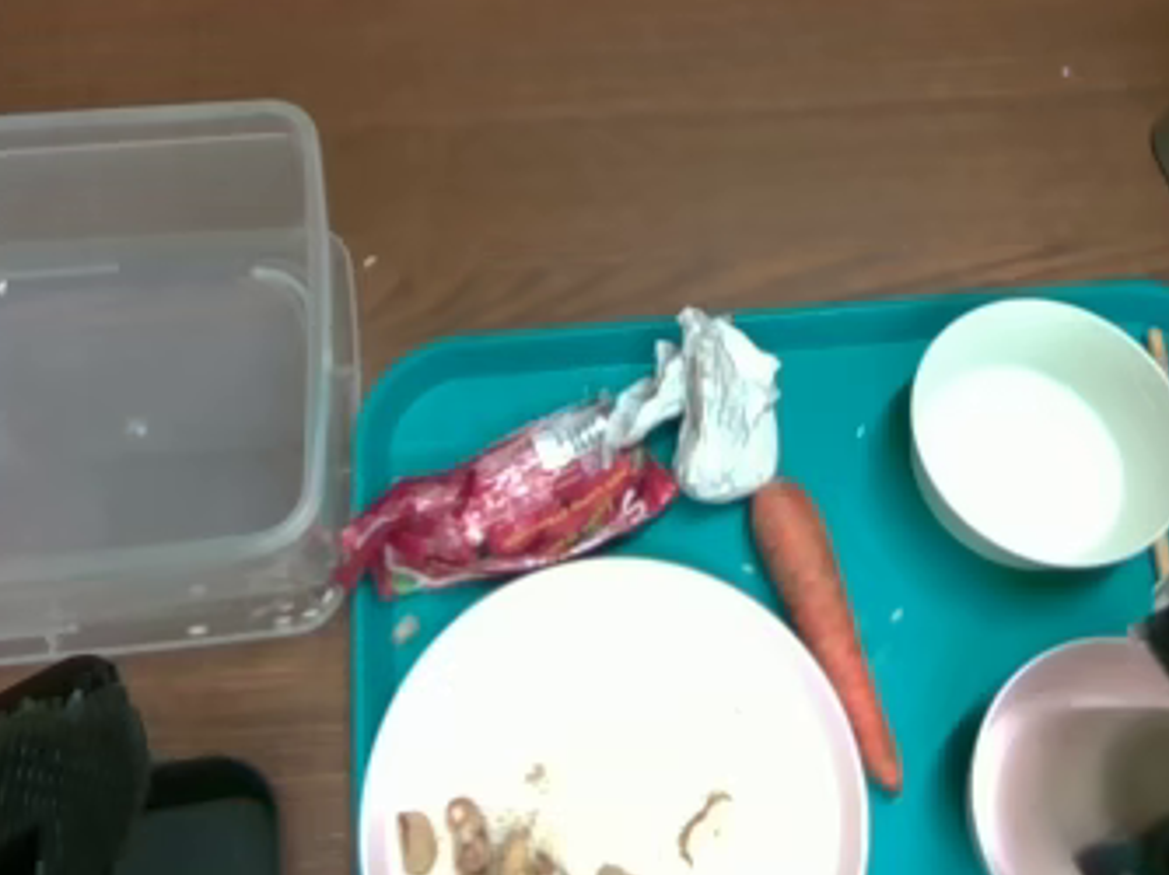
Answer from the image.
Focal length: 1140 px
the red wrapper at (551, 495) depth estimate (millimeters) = 472
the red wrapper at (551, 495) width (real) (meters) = 0.05
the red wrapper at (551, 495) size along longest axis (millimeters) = 129
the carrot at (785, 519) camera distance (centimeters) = 47
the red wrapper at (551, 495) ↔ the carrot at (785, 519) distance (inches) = 4
